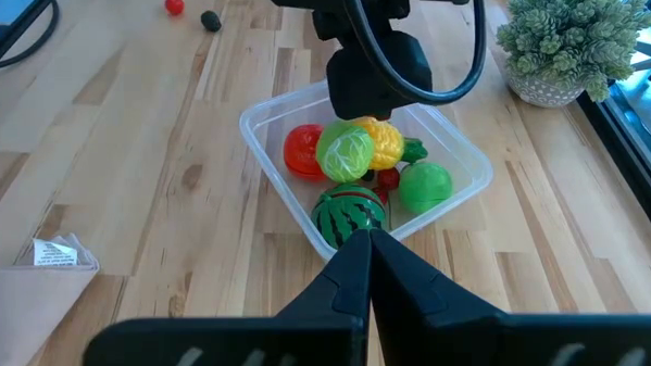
The tub seen at (262, 122) to the surface at (378, 149), how far, in centimeters? Answer in a sentence.
It comes to 11.3 centimeters.

Depth reading at the tub seen at (262, 122), in centimeters? Tell me briefly.
Somewhere near 33.6 centimeters.

Hey, which is nearer the camera, the surface at (275, 80) or the surface at (430, 129)? Answer in a sentence.
The surface at (430, 129) is closer.

Checking: how far is the surface at (378, 149) from my camera right now, in centimeters? Tell me briefly.
32.9 centimeters.

What's the spatial distance between the surface at (103, 109) and the surface at (275, 80), in centimeters? Tell me briefly.
Best guess: 20.5 centimeters.

